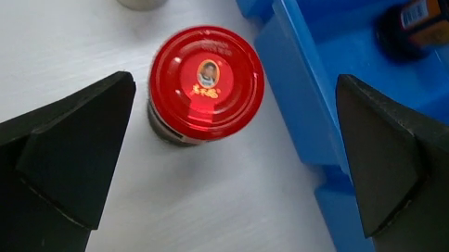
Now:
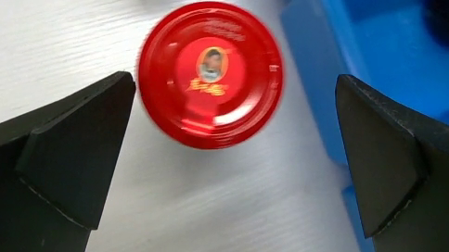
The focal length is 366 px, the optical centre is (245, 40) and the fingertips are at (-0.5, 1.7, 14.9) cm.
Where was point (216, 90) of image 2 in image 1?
[212, 93]
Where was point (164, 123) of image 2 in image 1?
[172, 121]
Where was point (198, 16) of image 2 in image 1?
[197, 36]
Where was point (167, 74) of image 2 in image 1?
[173, 82]
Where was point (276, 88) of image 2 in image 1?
[258, 91]
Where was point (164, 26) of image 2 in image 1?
[170, 44]
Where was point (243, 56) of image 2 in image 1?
[231, 67]
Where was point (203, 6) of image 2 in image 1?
[200, 29]
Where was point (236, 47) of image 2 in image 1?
[225, 60]
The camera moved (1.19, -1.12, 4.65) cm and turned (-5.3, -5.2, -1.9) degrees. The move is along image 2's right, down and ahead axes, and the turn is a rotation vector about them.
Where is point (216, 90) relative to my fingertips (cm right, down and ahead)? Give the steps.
In image 1: (212, 93)
Lens distortion: small
Corrected for the turn = (212, 93) rotated by (5.3, 5.2, 1.9) degrees = (244, 58)
Shift in y = 58 - 90 = -32 px
Pixels from centre = 58 - 40 = 18 px
Depth = (focal length * move down - pixels from centre * move ahead) / shift = (366 * (-1.12) - 18 * 4.65) / (-32) = (-409.92 - 83.7) / (-32) = -493.62 / (-32) = 15.4 cm
Right of the camera = (x - centre x) * depth / focal length = (216 - 245) * 15.4 / 366 = -1.2 cm
Down from the camera = (y - centre y) * depth / focal length = (90 - 40) * 15.4 / 366 = 2.1 cm
From the fingertips = (right, down, depth) - fingertips = (-1.2, 2.1, 15.4) - (-0.5, 1.7, 14.9) = (-0.7, 0.4, 0.5) cm
If I closed now, would that point be between the fingertips? yes
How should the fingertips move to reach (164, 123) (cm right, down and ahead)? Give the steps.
In image 1: (172, 121)
Lens distortion: small
Corrected for the turn = (172, 121) rotated by (5.3, 5.2, 1.9) degrees = (205, 83)
Shift in x = 205 - 164 = 41 px
Pixels from centre = 205 - 245 = -40 px
Depth = (focal length * move right - pixels from centre * move ahead) / shift = (366 * 1.19 - (-40) * 4.65) / 41 = (435.54 - (-186)) / 41 = 621.54 / 41 = 15.2 cm
Right of the camera = (x - centre x) * depth / focal length = (164 - 245) * 15.2 / 366 = -3.4 cm
Down from the camera = (y - centre y) * depth / focal length = (123 - 40) * 15.2 / 366 = 3.4 cm
From the fingertips = (right, down, depth) - fingertips = (-3.4, 3.4, 15.2) - (-0.5, 1.7, 14.9) = (-2.9, 1.7, 0.3) cm
If I closed now, would that point be between the fingertips? maybe
